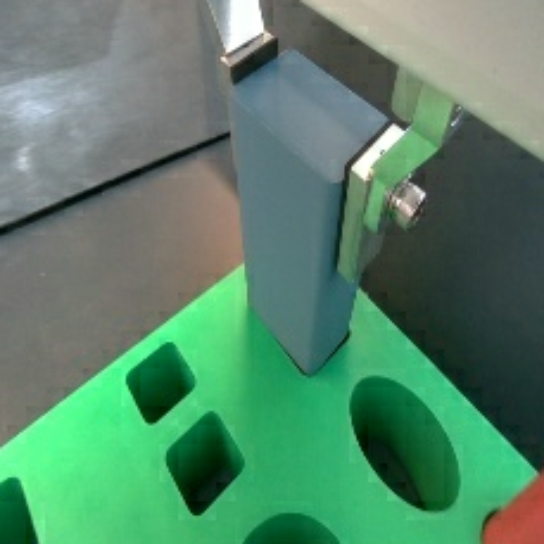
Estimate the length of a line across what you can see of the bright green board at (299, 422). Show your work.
Real size ≈ 20.9 cm
Edges: (39, 422), (485, 422)
Size in pixels = 485 - 39 = 446 px
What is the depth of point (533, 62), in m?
0.06
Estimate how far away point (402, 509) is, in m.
0.15
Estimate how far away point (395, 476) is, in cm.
21.1
